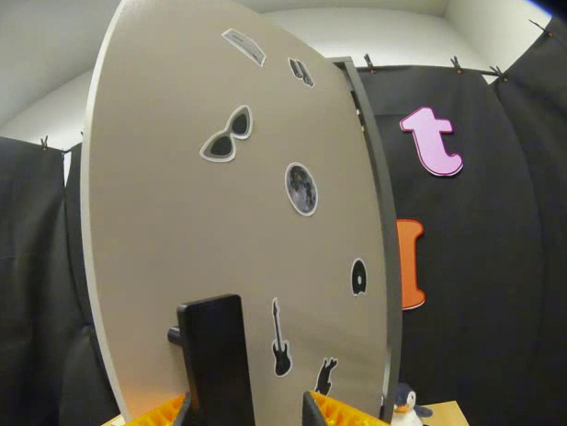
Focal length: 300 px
Need depth of the penguin toy at pixel [407, 409] from the camera. Use cm.

52.9 cm

depth of point [395, 154]
Use cm.

94.4 cm

whats closer to the camera point [331, 100] or point [44, 403]

point [331, 100]

Would you say the worktop at pixel [449, 417] or point [66, 357] is farther from the camera?

point [66, 357]

distance from camera to point [450, 146]? Use cm.

88.6 cm

How far away from the viewer does point [1, 345] sit? Use cm.

57.1 cm

